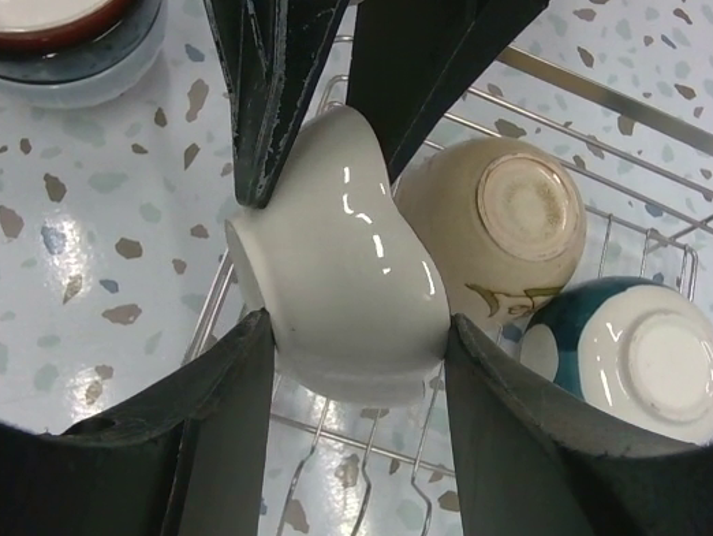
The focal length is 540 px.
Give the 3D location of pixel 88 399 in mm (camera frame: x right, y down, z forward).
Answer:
(-150, 74, 301)

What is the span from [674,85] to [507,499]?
0.465 metres

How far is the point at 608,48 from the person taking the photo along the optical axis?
427 mm

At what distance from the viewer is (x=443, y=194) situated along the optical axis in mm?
286

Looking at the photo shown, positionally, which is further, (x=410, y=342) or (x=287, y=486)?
(x=287, y=486)

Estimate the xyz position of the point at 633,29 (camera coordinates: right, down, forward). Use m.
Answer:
(0.230, -0.198, 0.437)

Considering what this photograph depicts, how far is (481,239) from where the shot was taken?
275mm

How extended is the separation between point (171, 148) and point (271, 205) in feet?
0.727

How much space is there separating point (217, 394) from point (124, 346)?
247mm

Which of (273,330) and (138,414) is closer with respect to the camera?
(138,414)

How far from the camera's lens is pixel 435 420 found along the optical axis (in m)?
0.338

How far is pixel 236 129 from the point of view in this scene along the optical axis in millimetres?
140

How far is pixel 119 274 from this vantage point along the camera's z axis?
0.318m

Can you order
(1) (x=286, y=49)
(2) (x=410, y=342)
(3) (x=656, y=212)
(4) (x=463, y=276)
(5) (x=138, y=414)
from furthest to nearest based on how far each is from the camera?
(3) (x=656, y=212) > (4) (x=463, y=276) > (2) (x=410, y=342) > (1) (x=286, y=49) > (5) (x=138, y=414)

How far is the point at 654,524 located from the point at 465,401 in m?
0.068

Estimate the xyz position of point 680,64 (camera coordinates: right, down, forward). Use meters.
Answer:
(0.272, -0.170, 0.439)

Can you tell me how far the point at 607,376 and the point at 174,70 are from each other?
1.050 ft

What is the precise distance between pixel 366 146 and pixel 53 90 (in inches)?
8.28

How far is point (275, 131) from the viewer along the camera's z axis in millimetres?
127

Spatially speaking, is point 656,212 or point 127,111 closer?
point 127,111

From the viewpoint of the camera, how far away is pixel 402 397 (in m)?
0.153

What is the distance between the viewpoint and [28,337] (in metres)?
0.301

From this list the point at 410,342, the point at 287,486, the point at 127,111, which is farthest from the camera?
the point at 127,111
